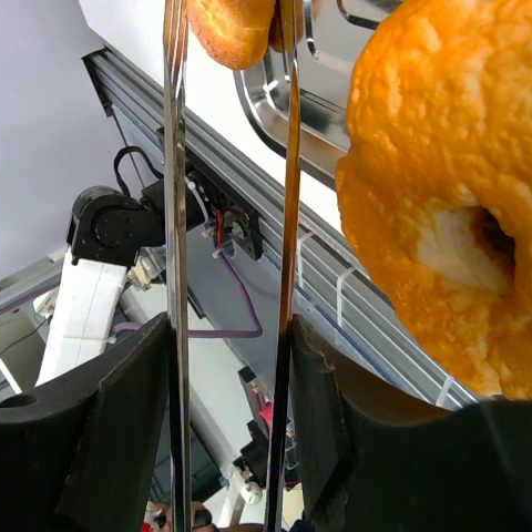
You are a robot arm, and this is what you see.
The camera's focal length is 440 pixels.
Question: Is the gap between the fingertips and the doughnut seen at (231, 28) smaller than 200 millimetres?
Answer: Yes

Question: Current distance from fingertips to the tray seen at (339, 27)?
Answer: 135 millimetres

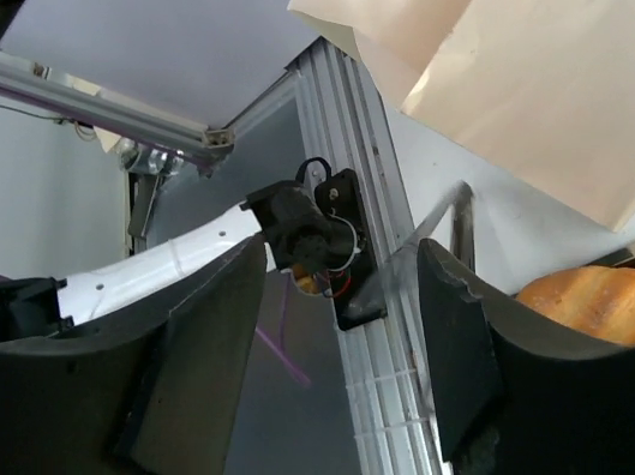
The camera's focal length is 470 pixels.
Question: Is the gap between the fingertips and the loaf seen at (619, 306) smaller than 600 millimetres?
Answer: Yes

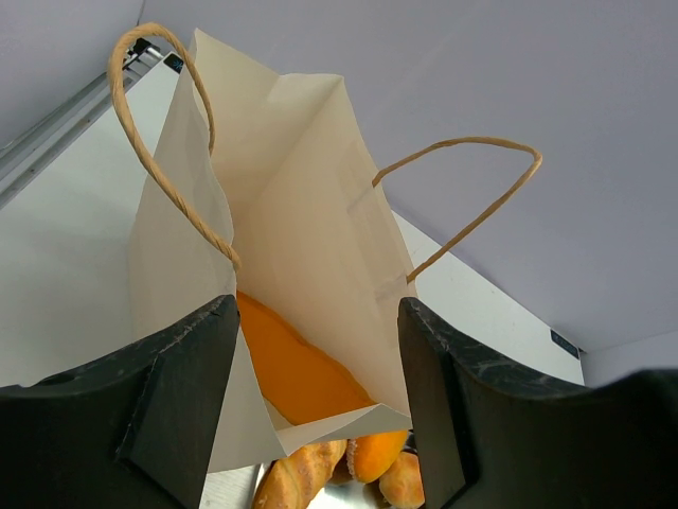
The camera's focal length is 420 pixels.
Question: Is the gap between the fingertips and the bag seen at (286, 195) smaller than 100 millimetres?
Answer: No

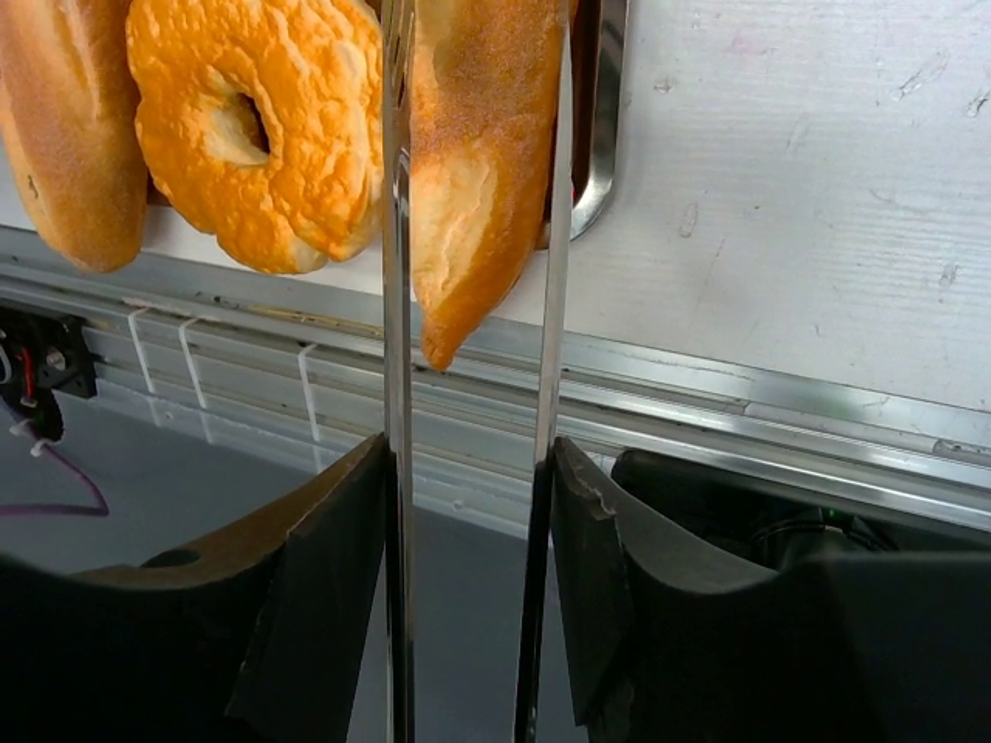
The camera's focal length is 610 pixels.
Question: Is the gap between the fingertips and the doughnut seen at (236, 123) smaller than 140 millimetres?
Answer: No

